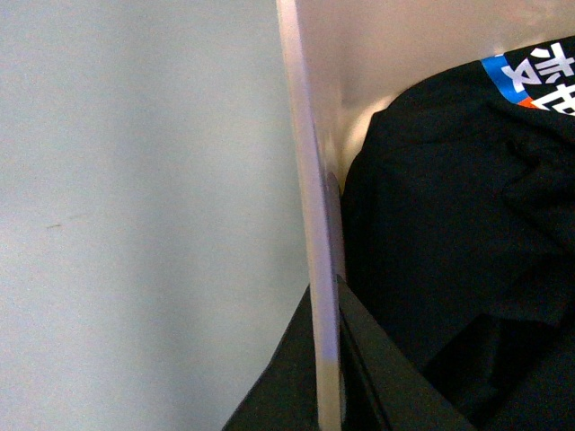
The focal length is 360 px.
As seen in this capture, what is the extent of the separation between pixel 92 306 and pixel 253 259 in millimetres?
157

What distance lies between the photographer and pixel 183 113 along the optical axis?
322 millimetres

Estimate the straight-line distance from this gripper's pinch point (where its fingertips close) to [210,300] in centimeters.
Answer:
22.7

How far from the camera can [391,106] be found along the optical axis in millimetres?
221

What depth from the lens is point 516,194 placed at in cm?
20.2

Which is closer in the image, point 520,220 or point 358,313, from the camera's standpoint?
point 358,313

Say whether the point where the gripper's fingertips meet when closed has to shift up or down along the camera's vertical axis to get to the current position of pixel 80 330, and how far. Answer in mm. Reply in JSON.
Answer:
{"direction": "down", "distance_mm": 83}

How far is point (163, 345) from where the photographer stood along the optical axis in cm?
31.4

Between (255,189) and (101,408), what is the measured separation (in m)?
0.24

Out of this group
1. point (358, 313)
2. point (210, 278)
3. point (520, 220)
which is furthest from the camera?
point (210, 278)

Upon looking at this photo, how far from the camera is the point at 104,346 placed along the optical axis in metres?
0.32

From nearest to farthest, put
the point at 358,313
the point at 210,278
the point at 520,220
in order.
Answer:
the point at 358,313
the point at 520,220
the point at 210,278

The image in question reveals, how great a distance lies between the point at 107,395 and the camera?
0.32 metres

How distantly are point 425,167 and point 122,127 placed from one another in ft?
0.88

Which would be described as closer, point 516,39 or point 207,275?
point 516,39

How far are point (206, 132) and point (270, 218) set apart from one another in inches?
3.82

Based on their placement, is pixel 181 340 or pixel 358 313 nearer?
pixel 358 313

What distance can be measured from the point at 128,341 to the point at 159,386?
0.159 feet

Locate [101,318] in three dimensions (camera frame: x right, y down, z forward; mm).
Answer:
(-169, 89, 324)

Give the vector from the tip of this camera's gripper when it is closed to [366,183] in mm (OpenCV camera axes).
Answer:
(37, -41, 112)

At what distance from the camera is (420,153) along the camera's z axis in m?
0.21

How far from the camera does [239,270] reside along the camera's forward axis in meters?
0.31

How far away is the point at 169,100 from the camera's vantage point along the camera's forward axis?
32.5 centimetres

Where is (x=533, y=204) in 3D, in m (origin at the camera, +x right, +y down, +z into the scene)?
(0.139, -0.009, 0.201)

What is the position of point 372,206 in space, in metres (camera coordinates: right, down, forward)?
(0.050, -0.009, 0.210)

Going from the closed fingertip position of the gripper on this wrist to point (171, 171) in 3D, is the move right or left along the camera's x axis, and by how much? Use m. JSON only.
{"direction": "left", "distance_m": 0.115}

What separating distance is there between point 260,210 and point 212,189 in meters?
0.05
